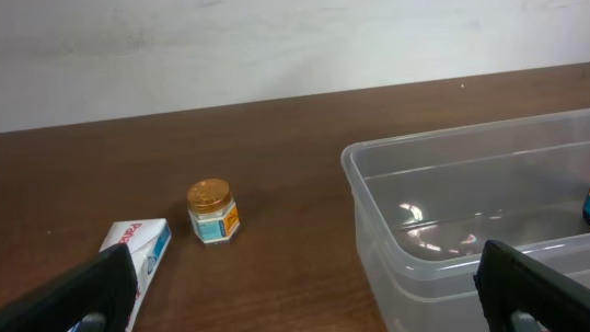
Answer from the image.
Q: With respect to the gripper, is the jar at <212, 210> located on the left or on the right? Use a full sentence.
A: The side of the gripper that the jar at <212, 210> is on is the left.
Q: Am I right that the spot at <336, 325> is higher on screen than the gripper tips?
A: No.
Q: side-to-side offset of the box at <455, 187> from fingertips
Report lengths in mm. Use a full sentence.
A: The side-to-side move that centers the gripper on the box at <455, 187> is 133 millimeters right.
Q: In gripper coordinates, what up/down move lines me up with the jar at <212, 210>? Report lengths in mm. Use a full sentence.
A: For the arm to point straight at the jar at <212, 210>, its up/down shift in the tool frame is 128 millimeters down.
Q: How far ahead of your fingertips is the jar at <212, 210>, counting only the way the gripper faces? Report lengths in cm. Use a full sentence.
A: Ignoring sideways offset, the jar at <212, 210> is ahead of the fingertips along the approach axis by 18.5 centimeters.
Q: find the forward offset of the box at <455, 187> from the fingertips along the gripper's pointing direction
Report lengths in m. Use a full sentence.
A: For the fingertips to be even with the box at <455, 187>, the arm must advance 0.198 meters.
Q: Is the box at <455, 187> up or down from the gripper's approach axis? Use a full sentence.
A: To aim directly at the box at <455, 187>, the end effector must shift, in its own frame, down.
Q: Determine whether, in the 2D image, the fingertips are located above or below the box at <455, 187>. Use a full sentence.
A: In the 2D image, the fingertips are below the box at <455, 187>.
